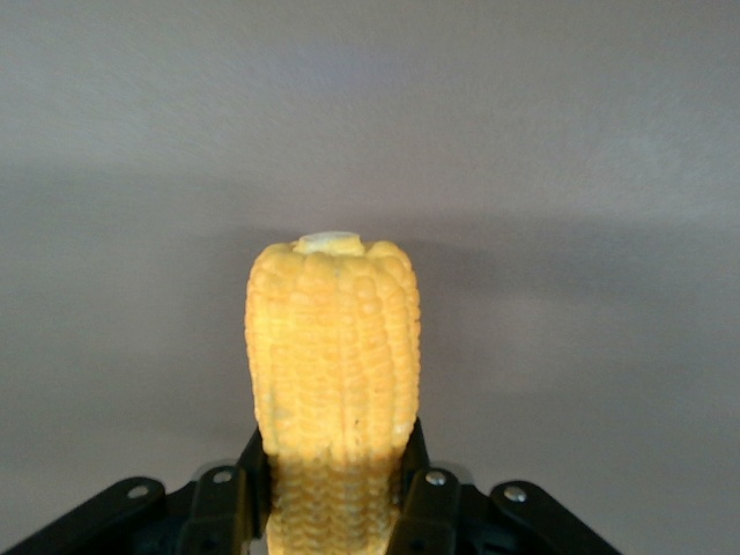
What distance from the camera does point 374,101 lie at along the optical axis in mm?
168

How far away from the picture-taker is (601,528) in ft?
0.687

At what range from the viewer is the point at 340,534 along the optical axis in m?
0.127

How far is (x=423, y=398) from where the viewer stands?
0.195m

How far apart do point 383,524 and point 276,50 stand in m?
0.165

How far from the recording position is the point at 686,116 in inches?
6.61

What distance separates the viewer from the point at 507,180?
17.4 cm

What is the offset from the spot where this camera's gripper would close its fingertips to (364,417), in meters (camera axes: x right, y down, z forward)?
(0.009, -0.023, -0.044)

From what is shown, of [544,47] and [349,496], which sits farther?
[544,47]

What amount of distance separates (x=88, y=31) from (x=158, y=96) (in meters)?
0.033

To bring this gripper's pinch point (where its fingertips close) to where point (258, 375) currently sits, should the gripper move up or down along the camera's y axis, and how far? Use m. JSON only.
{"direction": "up", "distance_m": 0.034}

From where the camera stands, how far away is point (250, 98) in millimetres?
169

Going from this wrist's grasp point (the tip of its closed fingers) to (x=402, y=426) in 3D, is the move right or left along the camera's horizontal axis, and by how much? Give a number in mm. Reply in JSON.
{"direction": "right", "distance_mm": 19}

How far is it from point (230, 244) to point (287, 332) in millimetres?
81

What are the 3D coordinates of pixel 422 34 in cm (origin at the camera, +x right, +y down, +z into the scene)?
(1.8, -9.0, 16.3)

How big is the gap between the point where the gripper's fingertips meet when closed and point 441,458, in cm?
6.0

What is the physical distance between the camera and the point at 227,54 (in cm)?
16.5

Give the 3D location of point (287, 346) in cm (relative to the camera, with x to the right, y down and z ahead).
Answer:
(-2.2, 1.7, 11.5)

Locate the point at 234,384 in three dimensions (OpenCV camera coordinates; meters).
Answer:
(-0.061, 0.046, 0.196)

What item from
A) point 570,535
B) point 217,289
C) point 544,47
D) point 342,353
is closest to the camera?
point 570,535

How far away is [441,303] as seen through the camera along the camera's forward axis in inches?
7.29

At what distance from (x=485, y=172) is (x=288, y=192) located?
0.253ft

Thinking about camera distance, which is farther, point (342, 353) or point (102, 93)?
point (102, 93)

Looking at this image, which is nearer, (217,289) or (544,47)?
(544,47)

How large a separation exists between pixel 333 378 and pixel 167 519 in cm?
5.2

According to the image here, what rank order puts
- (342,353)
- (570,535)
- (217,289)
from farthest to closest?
(217,289) → (342,353) → (570,535)

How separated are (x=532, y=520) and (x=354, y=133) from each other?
0.453 feet
